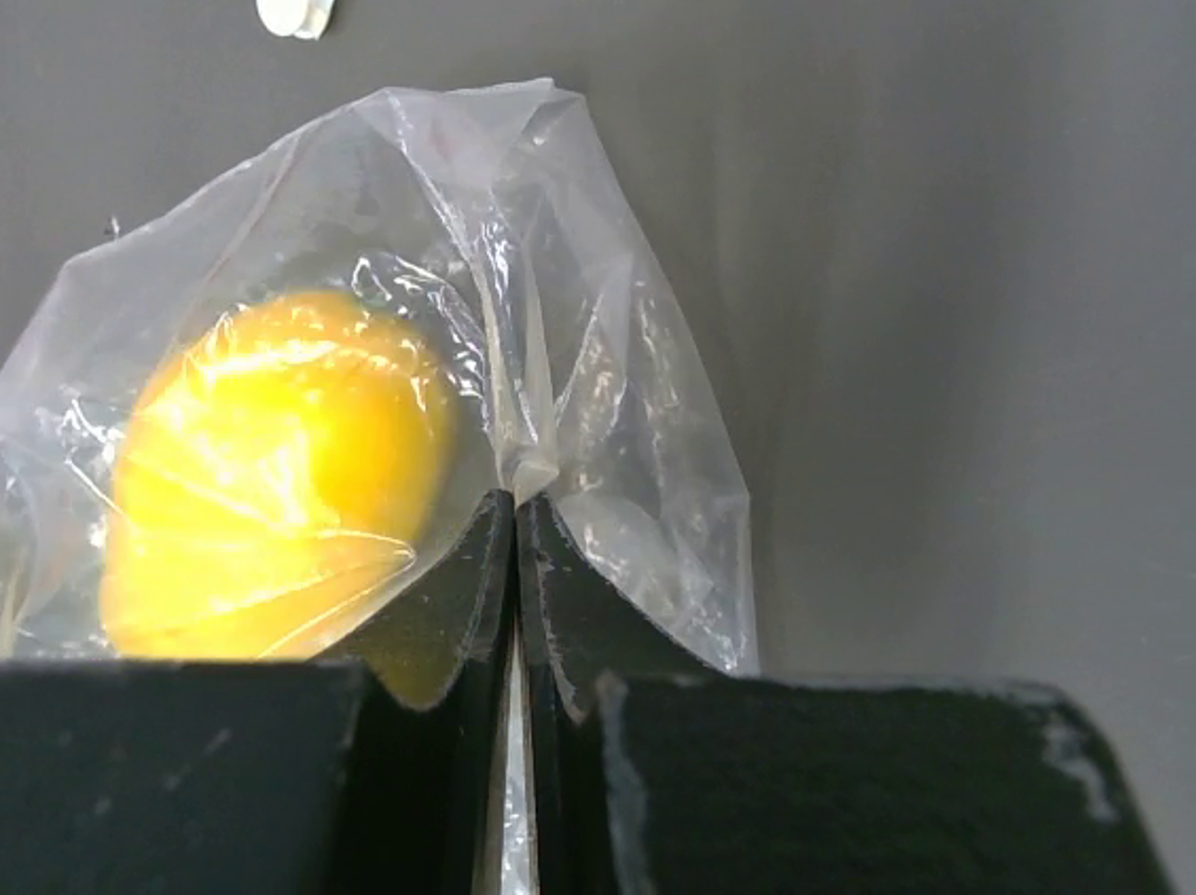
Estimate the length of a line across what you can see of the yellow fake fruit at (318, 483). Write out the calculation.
Real size ~ 6.3 cm
Edge pixels: (120, 460), (435, 497)
Size in the image = sqrt((435 - 120)**2 + (497 - 460)**2) = 317 px
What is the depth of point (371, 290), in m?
0.175
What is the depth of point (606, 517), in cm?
16.2
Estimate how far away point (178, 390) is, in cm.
15.5
